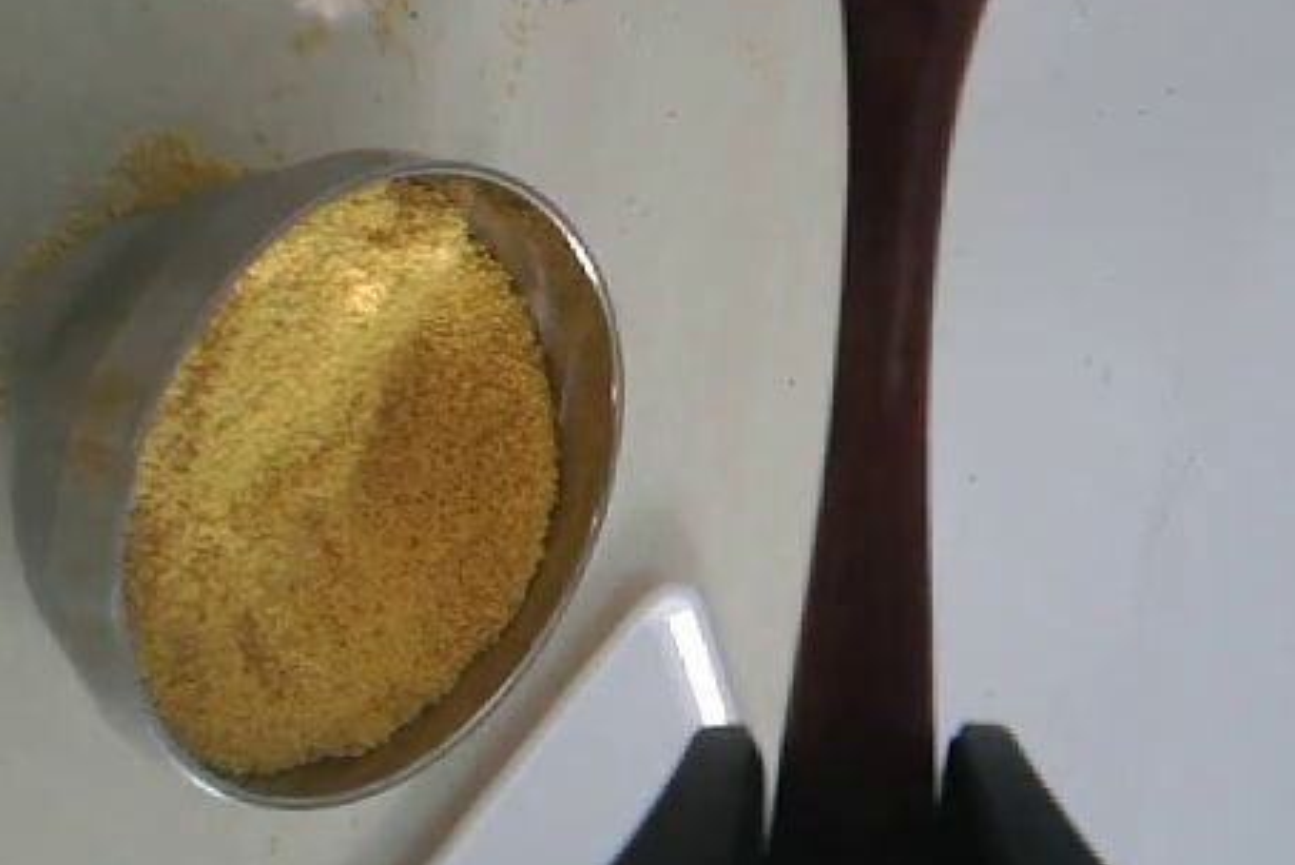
**Question:** What does the bowl measure across? (in centimetres) Round it.
**Answer:** Looks like 13 centimeters.

**Question:** Work out how far the bowl is from the camera's viewpoint. (in centimetres) Round it.
**Answer:** About 26 centimeters.

